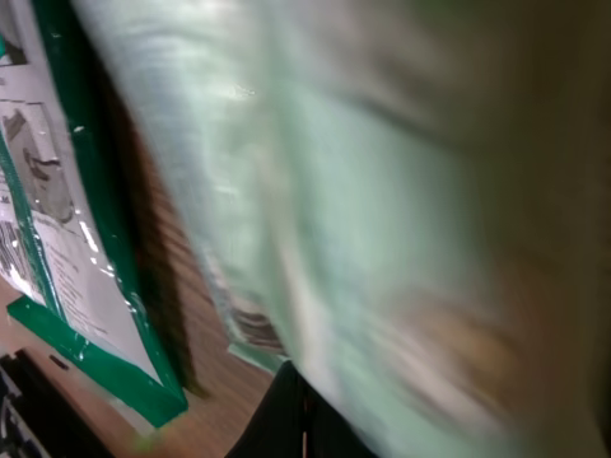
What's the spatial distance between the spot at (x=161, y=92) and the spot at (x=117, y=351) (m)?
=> Approx. 0.105 m
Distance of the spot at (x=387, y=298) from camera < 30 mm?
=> Nope
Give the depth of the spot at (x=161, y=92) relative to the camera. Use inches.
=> Approx. 3.6 in
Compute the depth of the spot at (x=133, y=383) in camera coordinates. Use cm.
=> Approx. 15.6 cm
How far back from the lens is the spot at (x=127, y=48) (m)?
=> Approx. 0.092 m
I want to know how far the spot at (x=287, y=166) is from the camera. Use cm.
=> Approx. 7.4 cm
